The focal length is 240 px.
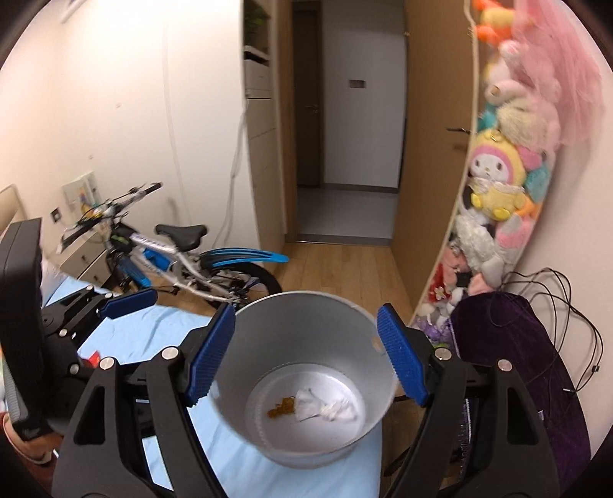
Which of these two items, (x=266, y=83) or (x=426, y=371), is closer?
(x=426, y=371)

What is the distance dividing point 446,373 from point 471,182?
0.59m

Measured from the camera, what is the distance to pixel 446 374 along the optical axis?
0.07 metres

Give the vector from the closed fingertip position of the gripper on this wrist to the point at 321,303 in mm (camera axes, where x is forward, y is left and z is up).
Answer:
(202, -21, -45)

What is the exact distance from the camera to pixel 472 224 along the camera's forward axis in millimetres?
500

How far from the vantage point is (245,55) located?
0.75 metres

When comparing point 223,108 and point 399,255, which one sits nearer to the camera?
point 223,108

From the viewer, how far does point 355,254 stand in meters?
1.72

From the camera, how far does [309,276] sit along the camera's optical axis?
5.051 ft

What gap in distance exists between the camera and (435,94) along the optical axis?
2.635 ft

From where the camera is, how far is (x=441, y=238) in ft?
3.03

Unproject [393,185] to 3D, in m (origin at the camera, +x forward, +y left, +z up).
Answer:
(2.702, -1.070, 0.744)

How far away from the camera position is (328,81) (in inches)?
82.21

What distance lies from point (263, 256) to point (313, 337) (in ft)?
1.88

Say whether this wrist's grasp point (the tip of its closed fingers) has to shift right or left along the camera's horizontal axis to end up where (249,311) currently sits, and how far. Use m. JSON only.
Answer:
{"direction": "left", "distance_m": 0.078}

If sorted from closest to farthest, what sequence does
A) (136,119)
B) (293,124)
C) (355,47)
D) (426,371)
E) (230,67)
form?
(426,371) → (230,67) → (136,119) → (293,124) → (355,47)

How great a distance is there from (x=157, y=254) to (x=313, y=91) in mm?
2247

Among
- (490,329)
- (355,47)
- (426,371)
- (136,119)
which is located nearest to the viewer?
(426,371)

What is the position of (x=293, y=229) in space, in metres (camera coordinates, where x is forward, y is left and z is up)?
(1.831, 0.101, 0.134)

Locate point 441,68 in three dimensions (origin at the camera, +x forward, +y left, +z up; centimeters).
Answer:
(67.2, -58.8, 77.3)

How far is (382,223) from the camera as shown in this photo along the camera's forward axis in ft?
6.92

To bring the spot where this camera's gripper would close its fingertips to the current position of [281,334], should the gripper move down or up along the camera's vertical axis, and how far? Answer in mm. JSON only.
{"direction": "down", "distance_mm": 108}

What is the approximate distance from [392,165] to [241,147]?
2141 mm

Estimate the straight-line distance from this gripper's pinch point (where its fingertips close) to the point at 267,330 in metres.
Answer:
0.24

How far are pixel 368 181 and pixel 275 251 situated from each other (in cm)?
169.8

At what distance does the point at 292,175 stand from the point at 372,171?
1400 millimetres
